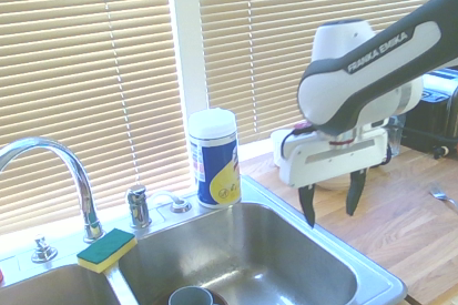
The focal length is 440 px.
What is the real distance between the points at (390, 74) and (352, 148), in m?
0.282
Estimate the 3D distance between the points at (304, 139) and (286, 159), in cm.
4.3
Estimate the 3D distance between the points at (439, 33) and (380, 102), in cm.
14.6
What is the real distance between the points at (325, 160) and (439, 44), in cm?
32.3
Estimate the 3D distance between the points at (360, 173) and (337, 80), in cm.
29.8
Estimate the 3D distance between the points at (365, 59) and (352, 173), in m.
0.328
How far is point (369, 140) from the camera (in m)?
0.744
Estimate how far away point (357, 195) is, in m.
0.786
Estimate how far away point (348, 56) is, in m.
0.508
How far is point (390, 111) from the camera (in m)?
0.577
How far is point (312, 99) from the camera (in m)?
0.550
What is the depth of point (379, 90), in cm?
48.3
